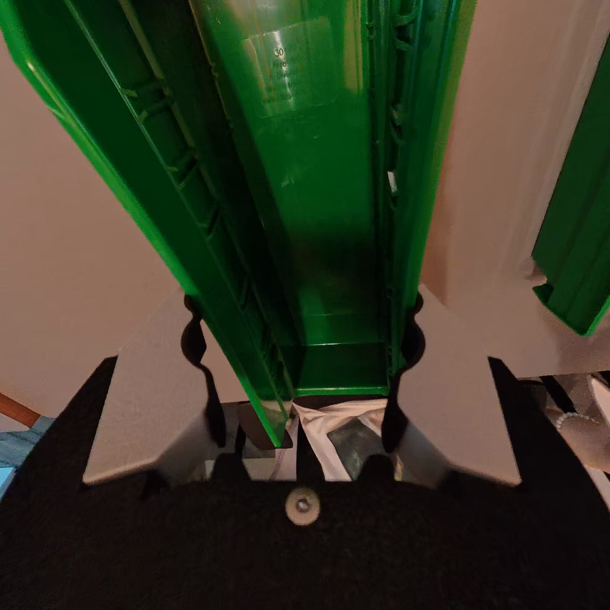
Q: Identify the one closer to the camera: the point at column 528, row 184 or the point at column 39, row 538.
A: the point at column 39, row 538
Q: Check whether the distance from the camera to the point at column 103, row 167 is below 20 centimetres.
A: yes
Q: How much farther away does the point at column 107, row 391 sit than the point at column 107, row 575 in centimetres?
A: 3.4 centimetres
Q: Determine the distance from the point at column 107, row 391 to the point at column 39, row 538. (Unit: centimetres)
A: 3.2 centimetres
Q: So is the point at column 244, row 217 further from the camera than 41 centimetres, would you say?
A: no
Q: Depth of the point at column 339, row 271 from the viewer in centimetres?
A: 21.1 centimetres
